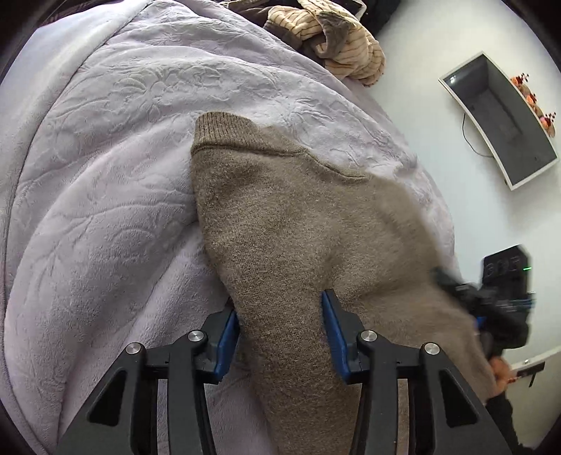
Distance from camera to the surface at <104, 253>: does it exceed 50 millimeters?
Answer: yes
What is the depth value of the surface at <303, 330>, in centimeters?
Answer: 10.0 centimeters
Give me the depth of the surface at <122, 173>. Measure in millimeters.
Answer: 93 millimeters
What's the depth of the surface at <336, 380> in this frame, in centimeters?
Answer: 9.1 centimeters
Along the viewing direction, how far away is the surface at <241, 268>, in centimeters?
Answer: 10.8 centimeters
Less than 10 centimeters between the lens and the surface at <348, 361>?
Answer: yes
